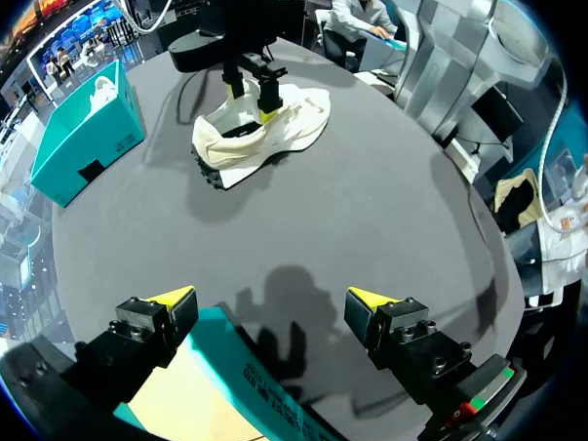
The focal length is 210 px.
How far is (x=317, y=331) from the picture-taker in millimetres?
260

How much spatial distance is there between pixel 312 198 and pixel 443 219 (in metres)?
0.280

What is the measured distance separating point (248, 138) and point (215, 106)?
9.05 inches

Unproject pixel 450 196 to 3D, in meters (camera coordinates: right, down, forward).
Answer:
(0.355, -0.052, 0.367)

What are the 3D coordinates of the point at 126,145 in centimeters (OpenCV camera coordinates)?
(-37.2, -16.7, 32.5)

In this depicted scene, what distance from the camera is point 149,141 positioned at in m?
0.354

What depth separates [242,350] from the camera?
0.209 metres

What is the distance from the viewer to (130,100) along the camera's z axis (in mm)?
322

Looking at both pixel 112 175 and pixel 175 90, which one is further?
pixel 175 90

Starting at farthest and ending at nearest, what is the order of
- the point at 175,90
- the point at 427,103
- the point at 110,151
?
the point at 427,103
the point at 175,90
the point at 110,151

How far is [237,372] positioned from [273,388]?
0.082m

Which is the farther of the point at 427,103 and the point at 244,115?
the point at 427,103

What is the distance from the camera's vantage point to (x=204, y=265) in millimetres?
278

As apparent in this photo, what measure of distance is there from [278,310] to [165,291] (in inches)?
6.85

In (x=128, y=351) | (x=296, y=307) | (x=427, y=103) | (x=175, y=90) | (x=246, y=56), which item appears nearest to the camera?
(x=128, y=351)

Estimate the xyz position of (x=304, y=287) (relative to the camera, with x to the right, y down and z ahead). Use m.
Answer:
(0.016, 0.094, 0.282)

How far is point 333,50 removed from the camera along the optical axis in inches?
46.99

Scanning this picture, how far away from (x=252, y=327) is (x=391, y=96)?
1.125 meters

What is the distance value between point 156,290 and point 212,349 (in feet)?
0.595

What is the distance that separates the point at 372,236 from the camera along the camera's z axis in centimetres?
31.8

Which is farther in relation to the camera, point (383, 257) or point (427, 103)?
point (427, 103)

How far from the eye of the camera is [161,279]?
0.858ft

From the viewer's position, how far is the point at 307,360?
24.2 centimetres
